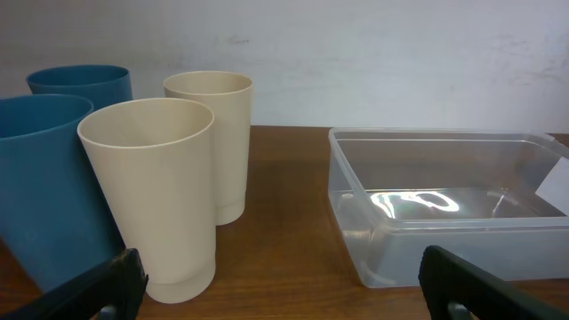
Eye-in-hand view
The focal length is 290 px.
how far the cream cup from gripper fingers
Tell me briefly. Something like 5.0 inches.
